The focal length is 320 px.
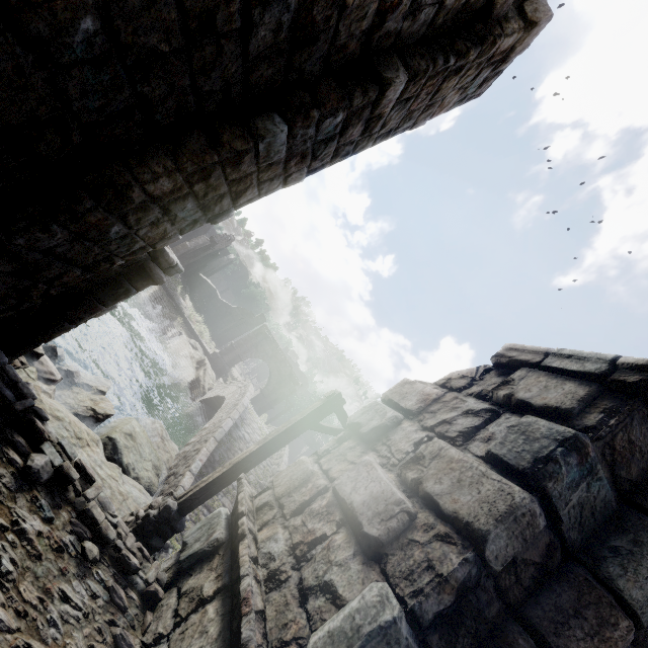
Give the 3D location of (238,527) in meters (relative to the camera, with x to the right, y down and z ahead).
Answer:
(-0.91, 2.16, 3.45)

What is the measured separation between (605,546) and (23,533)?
4531 mm

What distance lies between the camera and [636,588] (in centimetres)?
222

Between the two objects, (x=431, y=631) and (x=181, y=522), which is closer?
(x=431, y=631)

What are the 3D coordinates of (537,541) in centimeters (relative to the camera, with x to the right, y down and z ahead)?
(154, 157, 234)

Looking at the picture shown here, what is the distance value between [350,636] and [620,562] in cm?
197

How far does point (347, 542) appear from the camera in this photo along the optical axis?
111 inches

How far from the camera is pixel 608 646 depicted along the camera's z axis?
2104 millimetres

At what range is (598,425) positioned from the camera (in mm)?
2564

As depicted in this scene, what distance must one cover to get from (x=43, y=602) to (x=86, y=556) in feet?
1.51

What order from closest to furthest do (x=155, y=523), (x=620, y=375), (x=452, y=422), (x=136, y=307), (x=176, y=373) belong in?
(x=620, y=375)
(x=452, y=422)
(x=155, y=523)
(x=176, y=373)
(x=136, y=307)

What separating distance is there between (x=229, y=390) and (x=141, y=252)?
17413mm

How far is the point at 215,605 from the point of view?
9.62 feet

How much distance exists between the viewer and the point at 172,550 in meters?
9.01

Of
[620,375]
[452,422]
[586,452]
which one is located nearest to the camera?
[586,452]

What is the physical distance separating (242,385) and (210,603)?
1703cm

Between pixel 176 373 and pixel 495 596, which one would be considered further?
pixel 176 373

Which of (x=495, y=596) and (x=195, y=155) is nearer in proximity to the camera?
(x=495, y=596)

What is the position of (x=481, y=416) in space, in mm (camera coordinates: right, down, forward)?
(1633, 961, 3361)

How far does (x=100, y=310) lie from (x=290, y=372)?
28.5m

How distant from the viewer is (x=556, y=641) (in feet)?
6.96

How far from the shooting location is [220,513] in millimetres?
4102

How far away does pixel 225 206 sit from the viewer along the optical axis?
12.6 feet
